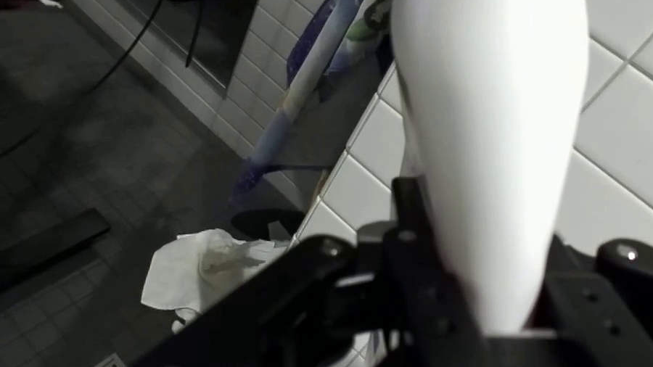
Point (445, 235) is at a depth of 0.12 meters.
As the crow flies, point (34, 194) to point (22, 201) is 0.03 meters.
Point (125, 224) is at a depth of 1.27 meters.
